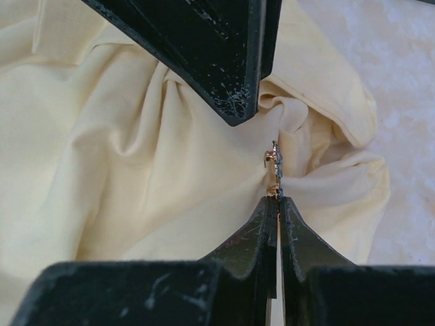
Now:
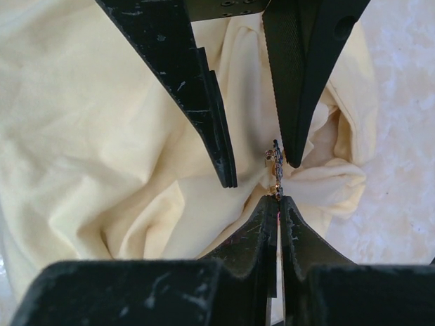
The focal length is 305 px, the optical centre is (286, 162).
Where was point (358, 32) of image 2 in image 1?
[300, 60]
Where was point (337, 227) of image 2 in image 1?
hidden
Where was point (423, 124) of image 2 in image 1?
[394, 143]
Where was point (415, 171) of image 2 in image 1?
[398, 196]
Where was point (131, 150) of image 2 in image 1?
[43, 246]
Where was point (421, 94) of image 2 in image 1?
[384, 112]
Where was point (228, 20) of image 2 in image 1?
[148, 70]
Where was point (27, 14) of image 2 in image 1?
out of view
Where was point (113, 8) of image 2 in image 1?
moved
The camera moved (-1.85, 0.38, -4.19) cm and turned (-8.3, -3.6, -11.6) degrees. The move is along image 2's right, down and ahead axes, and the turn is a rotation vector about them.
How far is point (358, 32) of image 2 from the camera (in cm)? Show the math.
Match in image 1: (300, 60)
Lens distortion: small
Corrected for the turn = (300, 60) rotated by (8.3, 3.6, 11.6) degrees = (347, 15)
Parallax in y = 15 − 32 = -17 px
Pixels from centre = 15 − 162 = -147 px
Depth = (focal length × move down − pixels from centre × move ahead) ÷ parallax = (305 × 0.38 − (-147) × (-4.19)) ÷ (-17) = (115.9 − 615.93) ÷ (-17) = -500.03 ÷ (-17) = 29.4 cm
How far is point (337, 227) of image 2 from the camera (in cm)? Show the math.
Match in image 1: hidden, so can't triangulate
Depth by eye ≈ 32.8 cm
